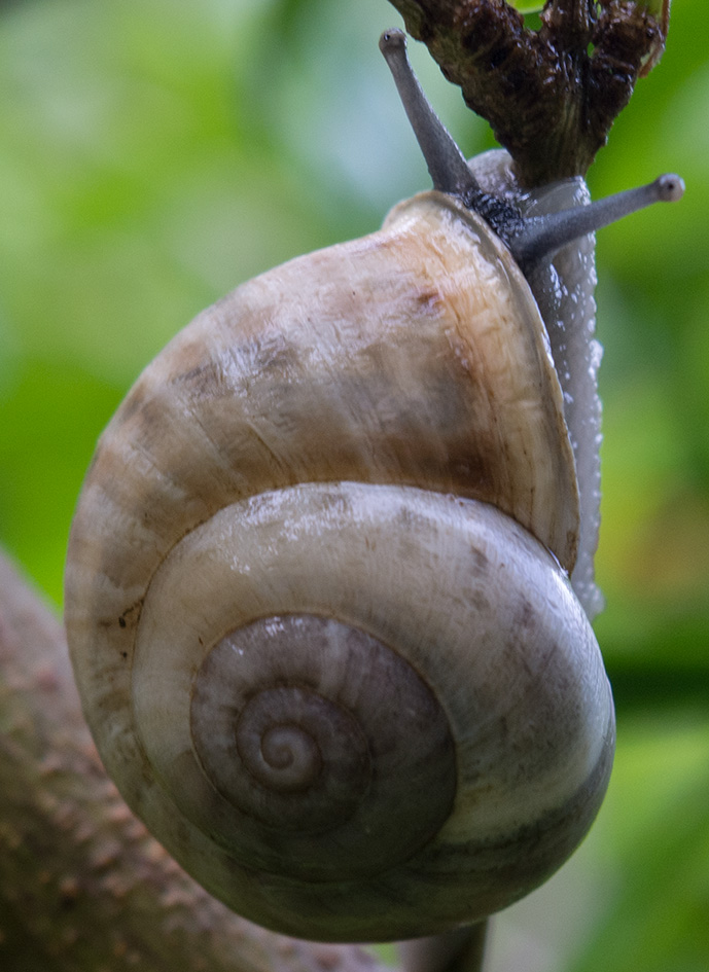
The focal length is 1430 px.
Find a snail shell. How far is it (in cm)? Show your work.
Location: (349, 592)
Edge pixels: (344, 937), (349, 243)
Span in pixels = √((349 - 344)² + (937 - 243)²) = 694 px
Physical span ≈ 1.8 cm
Depth = focal length · physical span / span in pixels = 1430 · 1.8 / 694 = 3.7 cm
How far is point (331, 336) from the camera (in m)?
0.037
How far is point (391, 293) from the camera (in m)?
0.038
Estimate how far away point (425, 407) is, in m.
0.037
